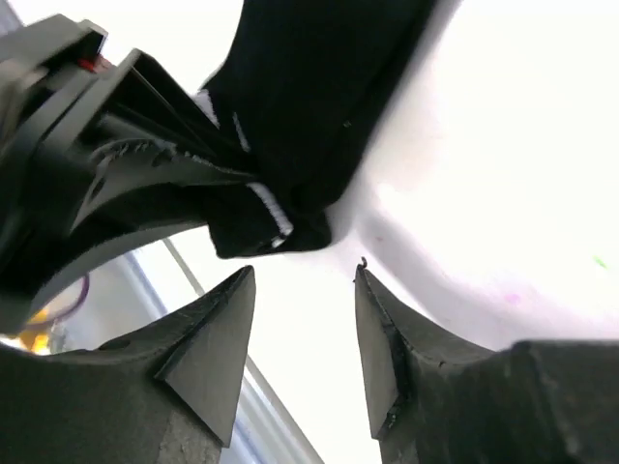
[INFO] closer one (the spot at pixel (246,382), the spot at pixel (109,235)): spot at pixel (109,235)
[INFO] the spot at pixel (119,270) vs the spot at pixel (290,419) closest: spot at pixel (290,419)
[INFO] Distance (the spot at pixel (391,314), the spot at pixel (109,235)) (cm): 10
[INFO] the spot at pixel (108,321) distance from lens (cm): 47
